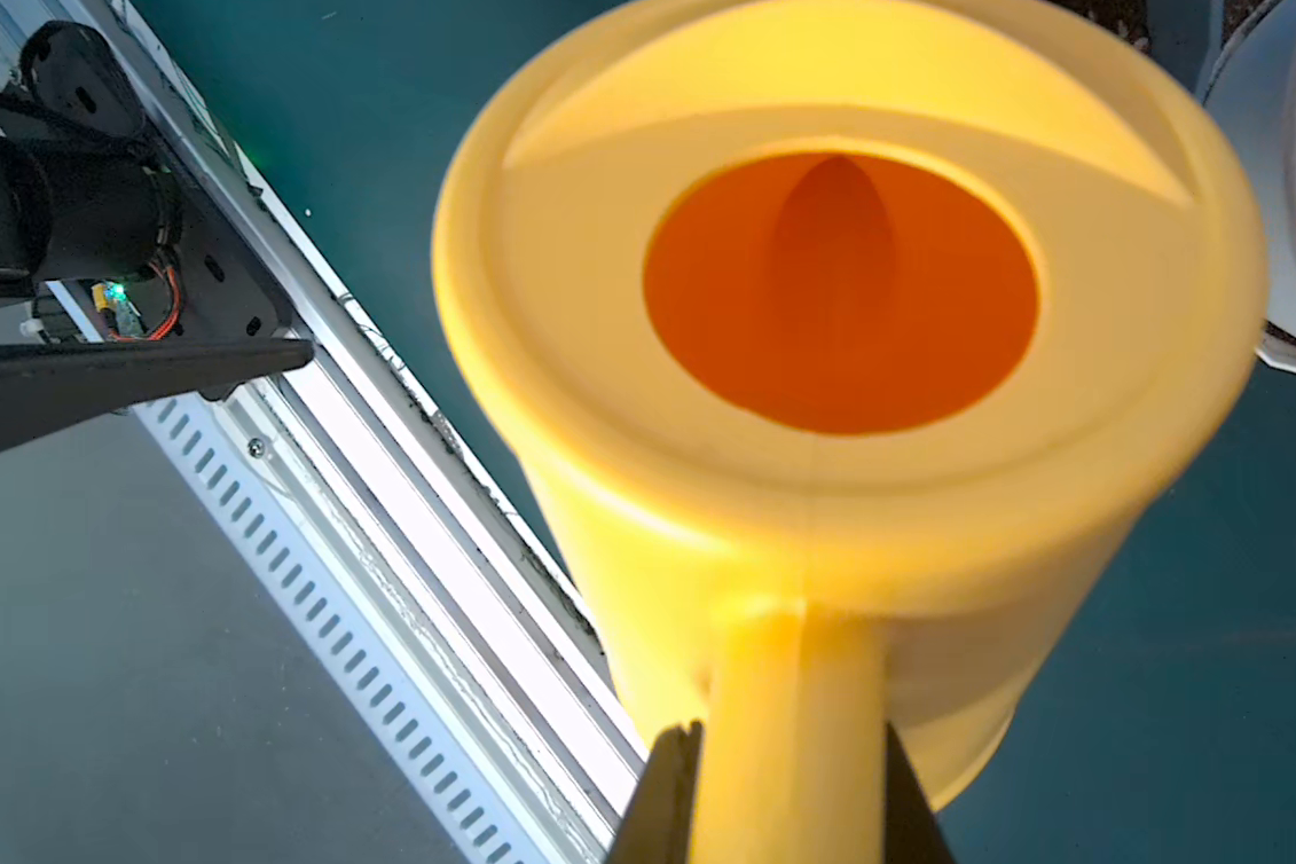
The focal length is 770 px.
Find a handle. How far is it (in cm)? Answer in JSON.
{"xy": [786, 806], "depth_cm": 5.6}
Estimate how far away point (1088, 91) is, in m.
0.09
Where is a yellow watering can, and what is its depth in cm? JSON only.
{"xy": [871, 147], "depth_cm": 9.1}
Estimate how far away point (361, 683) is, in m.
0.41
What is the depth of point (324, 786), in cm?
43.0
